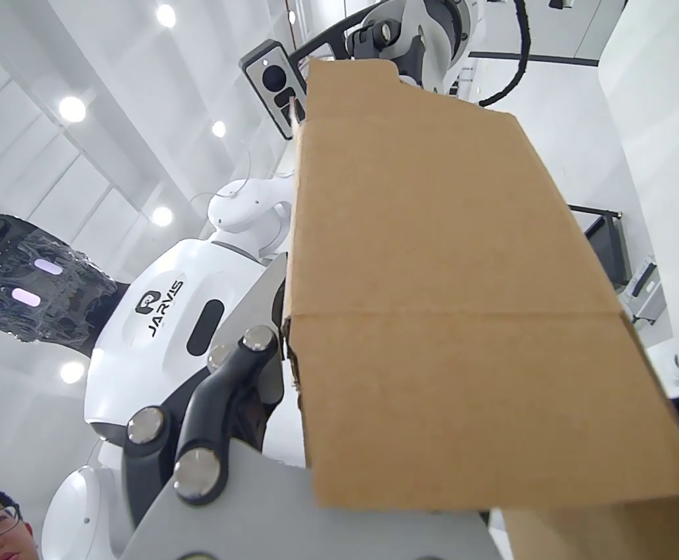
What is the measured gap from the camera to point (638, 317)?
1.124 meters

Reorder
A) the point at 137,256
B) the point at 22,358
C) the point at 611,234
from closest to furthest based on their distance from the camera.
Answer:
1. the point at 611,234
2. the point at 22,358
3. the point at 137,256

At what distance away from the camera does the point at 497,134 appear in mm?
92

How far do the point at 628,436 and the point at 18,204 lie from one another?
4005 millimetres

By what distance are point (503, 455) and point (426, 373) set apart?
0.061 feet

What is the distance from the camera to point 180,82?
391.0cm

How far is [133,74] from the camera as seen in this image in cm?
332.2

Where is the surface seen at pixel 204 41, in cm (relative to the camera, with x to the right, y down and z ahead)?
(-192.7, -336.8, 408.3)

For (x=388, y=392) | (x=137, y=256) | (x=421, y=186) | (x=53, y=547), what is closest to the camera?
(x=388, y=392)

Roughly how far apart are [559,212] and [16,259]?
0.577m

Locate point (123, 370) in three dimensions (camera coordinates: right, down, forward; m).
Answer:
(-0.243, 0.102, 0.341)

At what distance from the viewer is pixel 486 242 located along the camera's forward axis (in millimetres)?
76

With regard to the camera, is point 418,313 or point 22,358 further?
point 22,358

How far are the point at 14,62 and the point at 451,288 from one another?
168.10 inches

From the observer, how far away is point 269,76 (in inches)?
8.61

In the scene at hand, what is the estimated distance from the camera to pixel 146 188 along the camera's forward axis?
3.878m

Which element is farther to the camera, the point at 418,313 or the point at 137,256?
the point at 137,256

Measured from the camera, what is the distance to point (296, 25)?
5209 mm

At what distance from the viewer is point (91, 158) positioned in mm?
3194

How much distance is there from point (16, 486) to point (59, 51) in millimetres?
4511

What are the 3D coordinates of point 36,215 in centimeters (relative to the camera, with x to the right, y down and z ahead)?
(-292.8, -60.4, 275.1)

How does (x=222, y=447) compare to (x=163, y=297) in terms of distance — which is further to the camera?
(x=163, y=297)

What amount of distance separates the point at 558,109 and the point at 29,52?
462.2 centimetres
